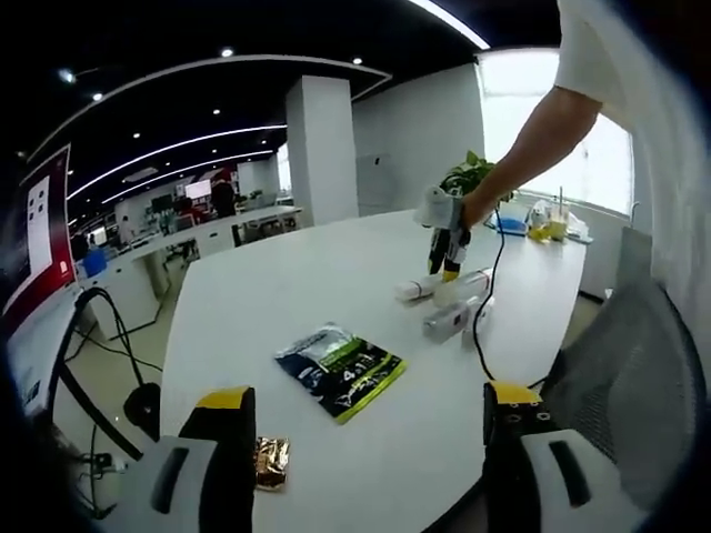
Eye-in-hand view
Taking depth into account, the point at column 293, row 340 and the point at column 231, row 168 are 618.0 cm apart.
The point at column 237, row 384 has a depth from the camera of 26.1 cm.
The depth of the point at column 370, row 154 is 332.3 cm.
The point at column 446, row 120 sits 224.5 cm from the camera.
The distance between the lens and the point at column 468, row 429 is 18.9 cm.
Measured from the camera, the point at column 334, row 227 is 114.5 cm away.
